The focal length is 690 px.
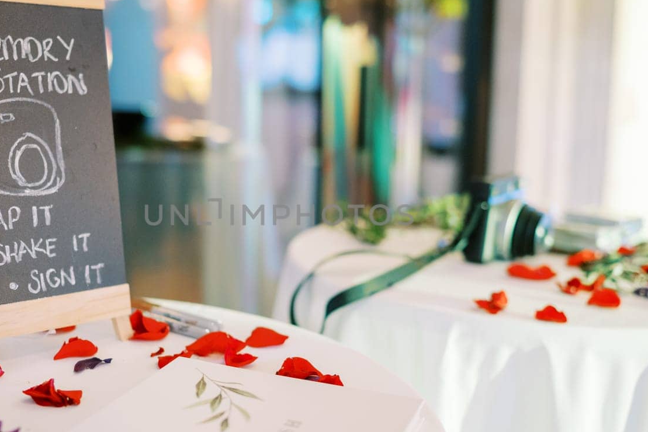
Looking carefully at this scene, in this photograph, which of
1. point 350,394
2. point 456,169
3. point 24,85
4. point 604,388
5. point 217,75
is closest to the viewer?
point 350,394

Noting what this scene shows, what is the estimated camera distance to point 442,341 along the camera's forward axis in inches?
42.4

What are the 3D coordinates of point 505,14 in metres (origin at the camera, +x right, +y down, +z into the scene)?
(0.80, -0.89, 3.11)

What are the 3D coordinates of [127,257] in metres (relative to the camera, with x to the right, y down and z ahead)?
(-0.95, 0.20, 3.28)

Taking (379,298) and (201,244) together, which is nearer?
(379,298)

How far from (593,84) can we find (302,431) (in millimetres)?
2810

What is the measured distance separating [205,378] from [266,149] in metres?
3.54

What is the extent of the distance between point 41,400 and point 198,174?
3.05 meters

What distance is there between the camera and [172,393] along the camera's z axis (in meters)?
0.66

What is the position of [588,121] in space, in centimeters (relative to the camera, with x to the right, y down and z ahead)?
(114, -41, 308)

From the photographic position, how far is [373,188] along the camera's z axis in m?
3.46

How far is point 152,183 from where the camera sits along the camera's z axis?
3.49m

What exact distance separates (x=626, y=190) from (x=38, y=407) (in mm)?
2999

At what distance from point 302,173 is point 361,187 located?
45cm

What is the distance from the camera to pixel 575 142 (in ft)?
10.2

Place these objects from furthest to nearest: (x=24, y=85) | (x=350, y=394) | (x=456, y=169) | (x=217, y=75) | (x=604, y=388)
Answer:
1. (x=217, y=75)
2. (x=456, y=169)
3. (x=604, y=388)
4. (x=24, y=85)
5. (x=350, y=394)

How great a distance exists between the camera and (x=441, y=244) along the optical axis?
4.65ft

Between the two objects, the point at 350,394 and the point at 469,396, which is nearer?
the point at 350,394

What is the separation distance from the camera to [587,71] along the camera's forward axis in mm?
3048

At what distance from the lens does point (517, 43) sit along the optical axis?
3076 mm

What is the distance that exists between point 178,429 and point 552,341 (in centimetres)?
62

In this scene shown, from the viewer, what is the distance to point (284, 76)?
3890 millimetres

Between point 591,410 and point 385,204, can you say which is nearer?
point 591,410
